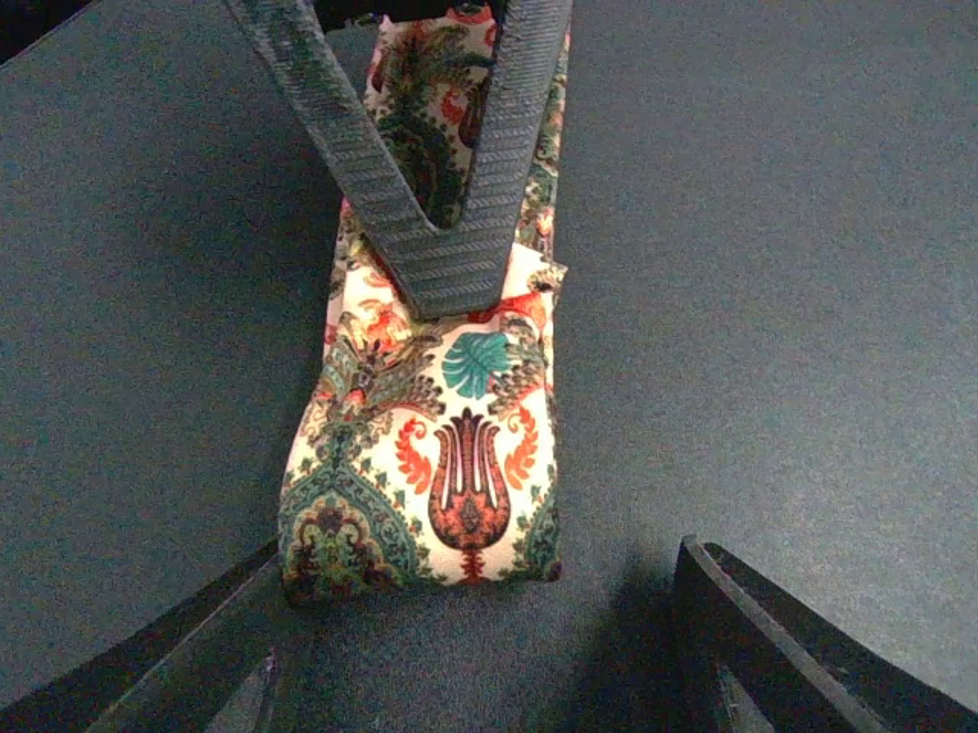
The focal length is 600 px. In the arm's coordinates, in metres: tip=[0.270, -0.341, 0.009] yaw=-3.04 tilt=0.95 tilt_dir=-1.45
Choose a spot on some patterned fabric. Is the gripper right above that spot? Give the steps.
Patterned fabric: pixel (422, 472)
Spot straight below the gripper: (494, 578)
Offset right in the image ~ -0.009 m
Offset up in the image ~ 0.011 m
Image right, in the arm's axes = (cos(yaw), sin(yaw)) = (cos(-3.04), sin(-3.04)) = (-0.995, -0.101)
Image up, in the arm's axes = (-sin(yaw), cos(yaw)) = (0.101, -0.995)
Move = offset right * image right + offset up * image up = -0.009 * (-0.995, -0.101) + 0.011 * (0.101, -0.995) = (0.010, -0.010) m
Target = tip + move = (0.270, -0.341) + (0.010, -0.010) = (0.280, -0.351) m
Length of the move = sqrt(0.010**2 + (-0.010)**2) = 0.014 m
Lined up (within 0.02 m)? 0.014 < 0.02, so yes
